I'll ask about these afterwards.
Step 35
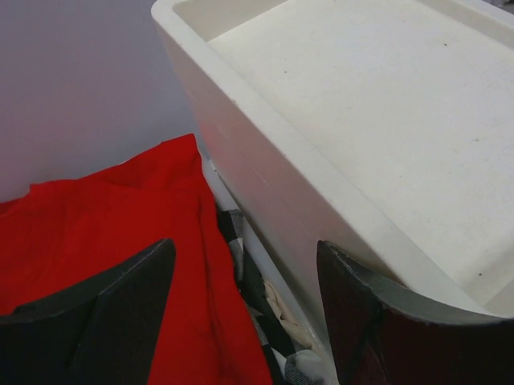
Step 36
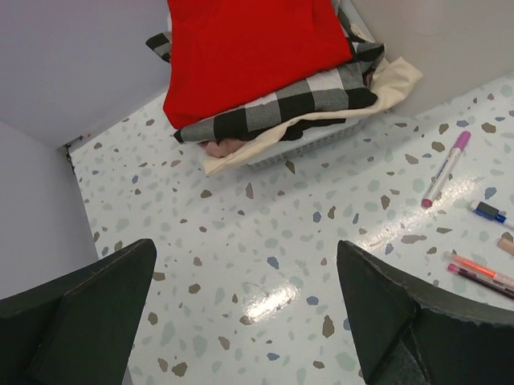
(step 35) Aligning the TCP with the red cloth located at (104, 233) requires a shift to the left.
